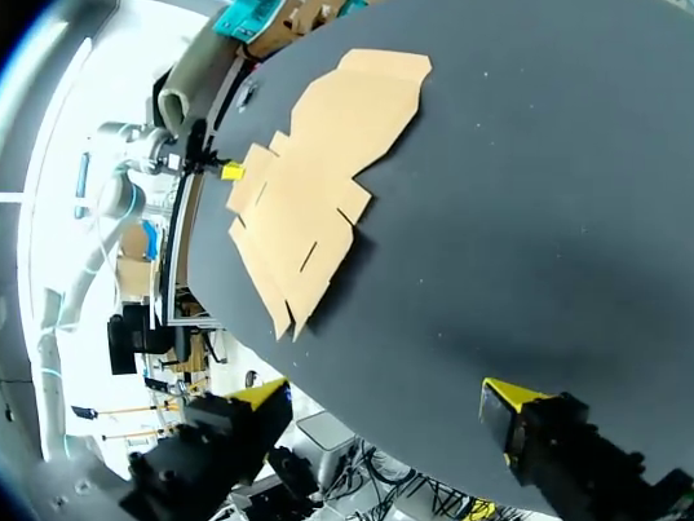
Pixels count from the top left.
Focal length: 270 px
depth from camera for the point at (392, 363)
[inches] About 9.7 inches.
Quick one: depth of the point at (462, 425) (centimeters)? About 19.0 centimeters.
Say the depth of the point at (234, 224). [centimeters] About 51.2 centimeters.
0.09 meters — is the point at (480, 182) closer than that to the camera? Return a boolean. False
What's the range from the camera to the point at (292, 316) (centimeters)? About 35.5 centimeters.
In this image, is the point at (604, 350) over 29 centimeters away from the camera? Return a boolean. False
